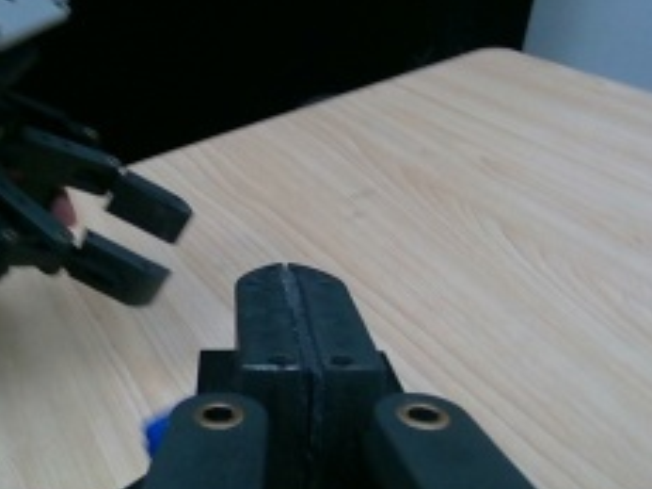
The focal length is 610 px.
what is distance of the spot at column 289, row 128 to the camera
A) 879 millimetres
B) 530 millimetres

B

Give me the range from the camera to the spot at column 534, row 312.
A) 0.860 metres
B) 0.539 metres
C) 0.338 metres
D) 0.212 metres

C

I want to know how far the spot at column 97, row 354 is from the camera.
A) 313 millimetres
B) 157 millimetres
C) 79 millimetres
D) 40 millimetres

A

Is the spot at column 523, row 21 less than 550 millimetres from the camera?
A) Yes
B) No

B

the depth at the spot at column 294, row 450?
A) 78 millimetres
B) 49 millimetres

A

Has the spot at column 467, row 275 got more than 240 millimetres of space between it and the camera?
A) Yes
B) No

A

